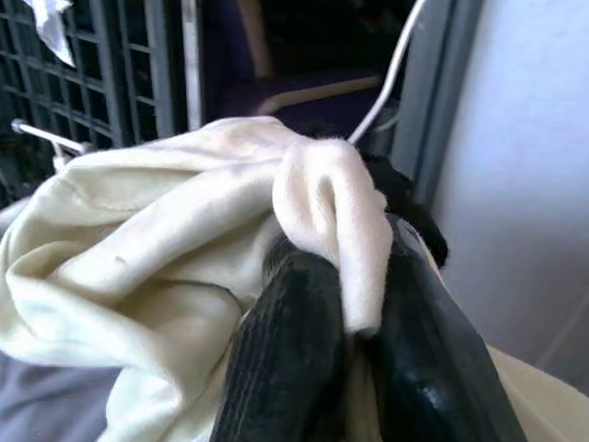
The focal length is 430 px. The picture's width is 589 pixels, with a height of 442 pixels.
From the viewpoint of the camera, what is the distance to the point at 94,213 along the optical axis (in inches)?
4.26

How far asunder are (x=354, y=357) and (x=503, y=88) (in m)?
0.66

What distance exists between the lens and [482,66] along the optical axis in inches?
24.30

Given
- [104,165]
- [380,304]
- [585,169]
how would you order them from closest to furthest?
[380,304] < [104,165] < [585,169]

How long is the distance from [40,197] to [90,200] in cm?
1.4

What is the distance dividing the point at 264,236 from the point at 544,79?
2.085 feet

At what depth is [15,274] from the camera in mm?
98

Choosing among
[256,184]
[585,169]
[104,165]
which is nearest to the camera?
[256,184]

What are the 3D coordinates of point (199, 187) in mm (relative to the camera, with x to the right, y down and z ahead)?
(-20, -7, 91)

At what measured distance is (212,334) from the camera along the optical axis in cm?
8.9

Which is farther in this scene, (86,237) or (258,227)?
(86,237)

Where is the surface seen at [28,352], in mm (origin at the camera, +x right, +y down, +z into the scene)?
(-60, 30, 100)

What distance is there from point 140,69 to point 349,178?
127.4 centimetres

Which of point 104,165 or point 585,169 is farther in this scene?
point 585,169

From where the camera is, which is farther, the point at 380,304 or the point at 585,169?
the point at 585,169

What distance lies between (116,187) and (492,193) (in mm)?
686

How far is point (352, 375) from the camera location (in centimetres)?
6.3

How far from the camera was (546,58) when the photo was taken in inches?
22.25

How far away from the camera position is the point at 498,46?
1.949ft

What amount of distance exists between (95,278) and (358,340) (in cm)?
5.8

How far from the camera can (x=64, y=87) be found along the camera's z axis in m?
1.38

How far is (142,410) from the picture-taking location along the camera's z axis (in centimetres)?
8.1

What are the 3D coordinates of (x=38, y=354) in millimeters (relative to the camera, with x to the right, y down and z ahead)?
(-58, 30, 99)
